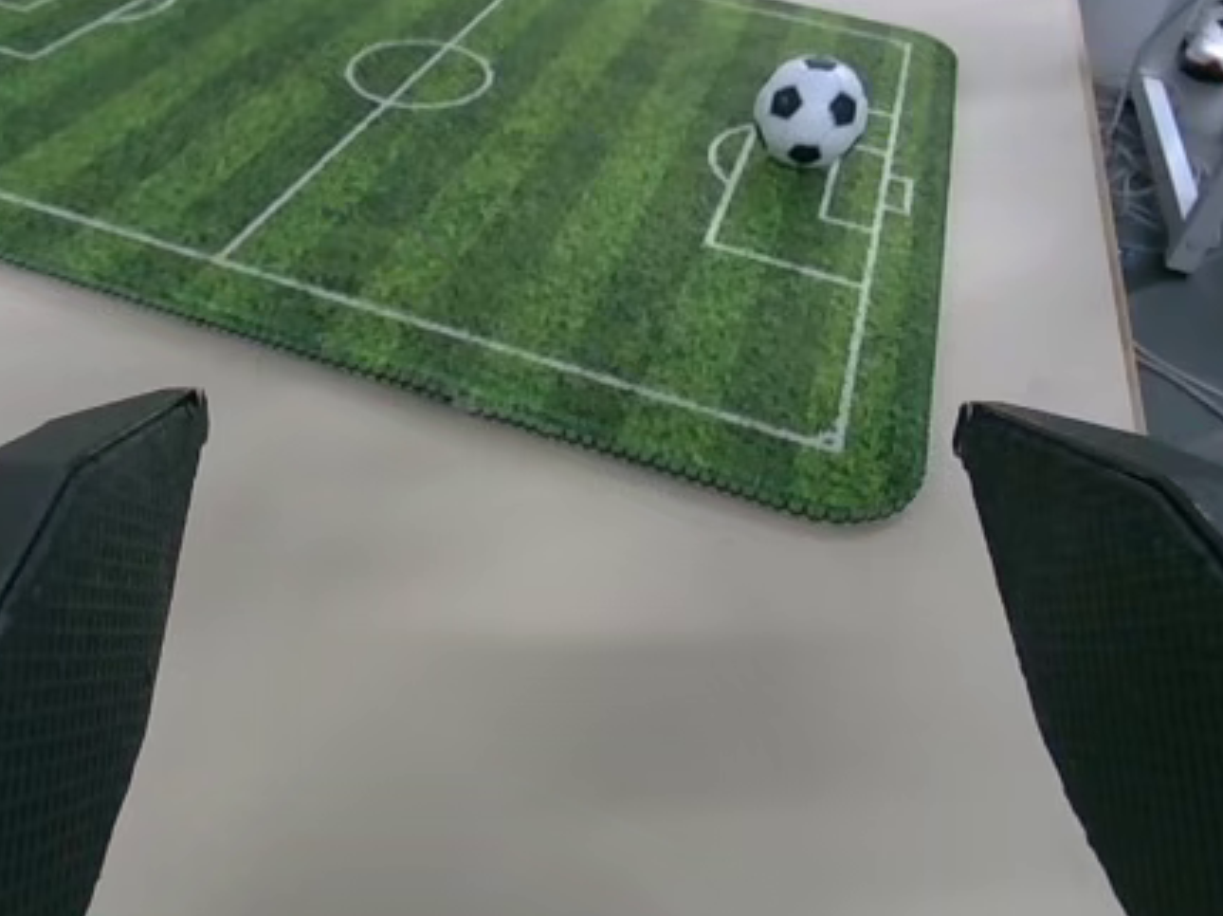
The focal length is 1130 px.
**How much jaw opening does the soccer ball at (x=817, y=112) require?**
Roughly 24 mm

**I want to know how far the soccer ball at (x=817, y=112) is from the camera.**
Roughly 229 mm

